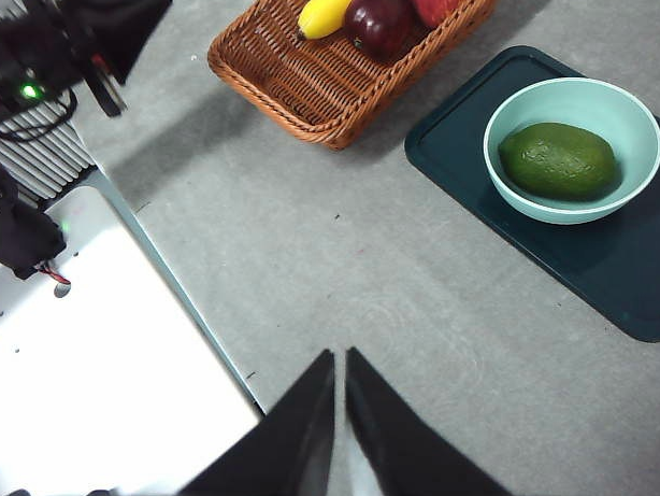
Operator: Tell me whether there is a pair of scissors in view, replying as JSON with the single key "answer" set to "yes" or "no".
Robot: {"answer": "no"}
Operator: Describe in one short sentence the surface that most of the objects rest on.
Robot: Most of the objects rest on a flat, mottled grey surface.
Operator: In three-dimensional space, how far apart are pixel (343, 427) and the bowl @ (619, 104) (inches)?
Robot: 12.6
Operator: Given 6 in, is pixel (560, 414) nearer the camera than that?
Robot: no
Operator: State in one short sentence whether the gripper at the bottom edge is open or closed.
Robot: The gripper is nearly closed, with only a narrow gap between its fingertips.
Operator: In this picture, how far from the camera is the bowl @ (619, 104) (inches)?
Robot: 14.4
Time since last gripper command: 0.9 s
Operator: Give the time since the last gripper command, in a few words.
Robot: 0.9 s
